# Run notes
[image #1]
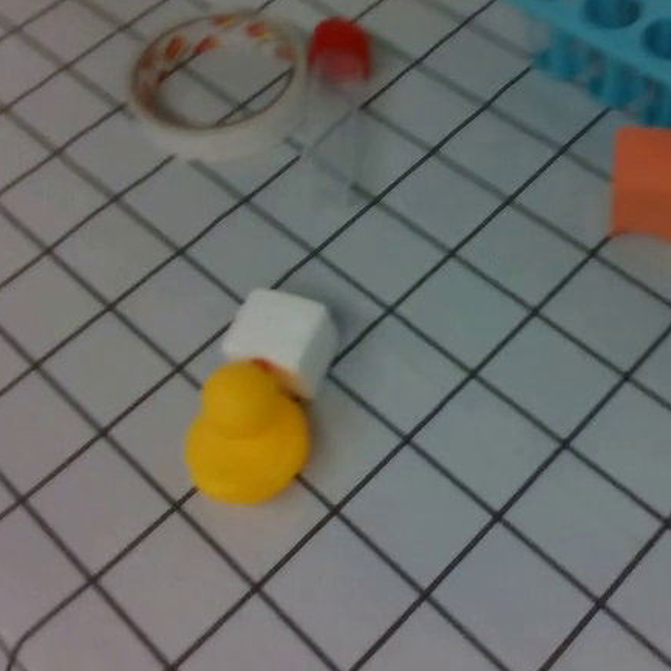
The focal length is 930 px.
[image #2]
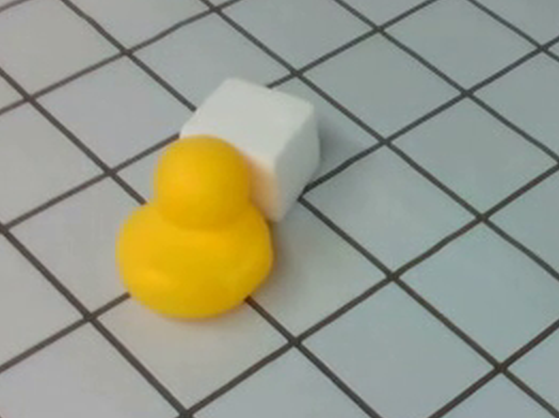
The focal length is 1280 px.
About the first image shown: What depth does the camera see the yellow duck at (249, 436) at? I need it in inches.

About 14.0 inches.

